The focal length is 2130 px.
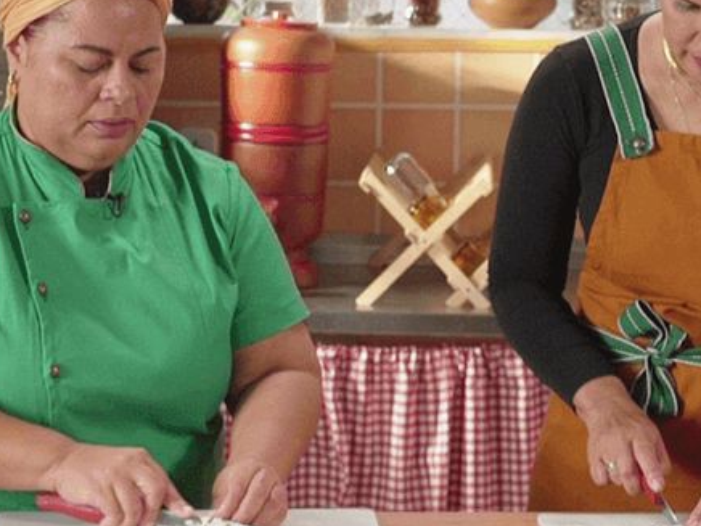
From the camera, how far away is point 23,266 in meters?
2.27

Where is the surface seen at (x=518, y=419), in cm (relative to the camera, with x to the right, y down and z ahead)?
(32, 30, 411)

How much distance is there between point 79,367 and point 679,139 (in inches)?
31.9

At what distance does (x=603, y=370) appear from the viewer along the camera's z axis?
8.46ft

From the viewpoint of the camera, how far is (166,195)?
239cm

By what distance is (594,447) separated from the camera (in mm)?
2424

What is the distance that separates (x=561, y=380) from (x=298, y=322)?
334 mm

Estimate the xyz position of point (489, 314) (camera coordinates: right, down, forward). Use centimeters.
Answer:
(27, 10, 416)

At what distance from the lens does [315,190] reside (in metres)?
4.33

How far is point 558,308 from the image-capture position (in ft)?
8.58

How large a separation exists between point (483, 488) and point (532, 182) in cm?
156

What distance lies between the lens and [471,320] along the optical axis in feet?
13.5

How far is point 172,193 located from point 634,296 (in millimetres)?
656

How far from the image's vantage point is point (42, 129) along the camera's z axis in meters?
2.27

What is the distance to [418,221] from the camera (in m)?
4.30

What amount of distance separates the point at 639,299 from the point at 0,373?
33.7 inches

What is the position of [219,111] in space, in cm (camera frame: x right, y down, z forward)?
(-28, -33, 458)
